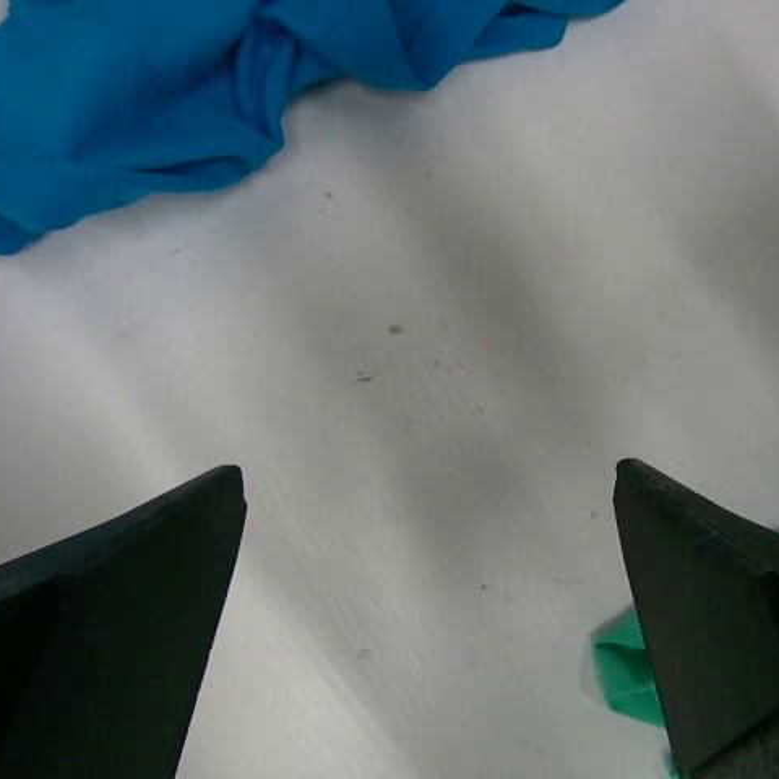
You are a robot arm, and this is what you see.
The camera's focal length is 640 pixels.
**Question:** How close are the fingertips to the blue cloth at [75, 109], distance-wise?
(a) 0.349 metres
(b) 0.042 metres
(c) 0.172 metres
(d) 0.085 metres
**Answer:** (c) 0.172 metres

